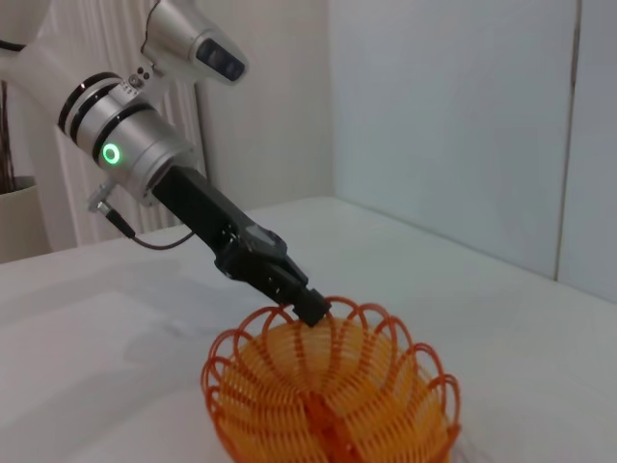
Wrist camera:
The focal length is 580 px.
What's the depth of the surface at (556, 75) in this frame?
[1] 29.6 centimetres
[2] 51.8 centimetres
[3] 90.5 centimetres
[4] 16.9 centimetres
Answer: [2]
I'd like the distance from the camera to the surface at (494, 348).
[1] 28.7 centimetres
[2] 46.0 centimetres
Answer: [2]
Which lies at the greater depth: the surface at (387, 235) or the surface at (454, 276)?
[1] the surface at (387, 235)
[2] the surface at (454, 276)
Answer: [1]
The surface at (41, 434) and the surface at (543, 150): how much farther off is the second one?
[1] 14.3 centimetres
[2] 30.1 centimetres
Answer: [1]
distance camera the surface at (451, 175)
[1] 34.2 centimetres
[2] 66.2 centimetres
[3] 17.6 centimetres
[4] 9.1 centimetres
Answer: [2]
In three-dimensional space, how far apart are the surface at (41, 434) and the surface at (543, 150)?
[1] 73.7 centimetres
[2] 114.7 centimetres
[3] 47.4 centimetres
[4] 178.6 centimetres
Answer: [3]
If you stretched a string from the surface at (556, 75) straight to the surface at (387, 235), how long would it be?
[1] 27.9 centimetres
[2] 90.2 centimetres
[3] 15.6 centimetres
[4] 50.2 centimetres
Answer: [1]
